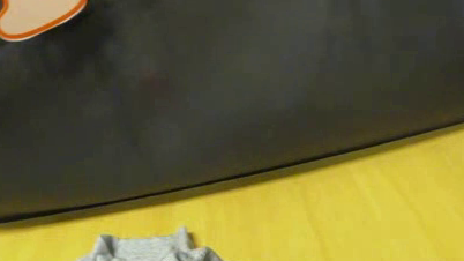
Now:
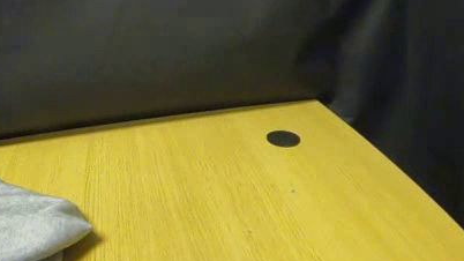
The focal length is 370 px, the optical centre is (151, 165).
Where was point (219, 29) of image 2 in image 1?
[431, 41]
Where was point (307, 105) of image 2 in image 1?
out of view
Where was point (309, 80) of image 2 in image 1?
out of view
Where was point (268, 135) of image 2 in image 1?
out of view
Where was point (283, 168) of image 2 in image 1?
out of view
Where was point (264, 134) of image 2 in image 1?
out of view
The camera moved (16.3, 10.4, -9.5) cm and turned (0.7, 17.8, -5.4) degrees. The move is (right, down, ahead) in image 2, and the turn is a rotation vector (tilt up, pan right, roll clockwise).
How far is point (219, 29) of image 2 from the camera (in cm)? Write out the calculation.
In image 1: (431, 41)
Lens distortion: too large to triangulate
Estimated depth ≈ 59.8 cm
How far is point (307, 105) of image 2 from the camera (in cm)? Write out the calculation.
In image 1: out of view, so can't triangulate
Estimated depth ≈ 67.5 cm
